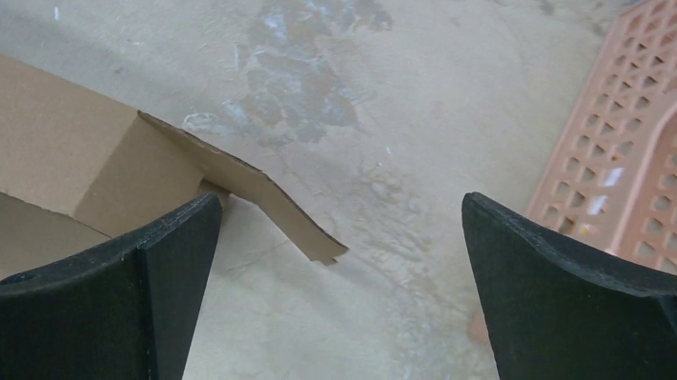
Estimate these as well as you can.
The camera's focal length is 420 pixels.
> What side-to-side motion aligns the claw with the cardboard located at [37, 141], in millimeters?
113 mm left
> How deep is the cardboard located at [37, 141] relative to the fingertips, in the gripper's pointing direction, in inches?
0.8 in
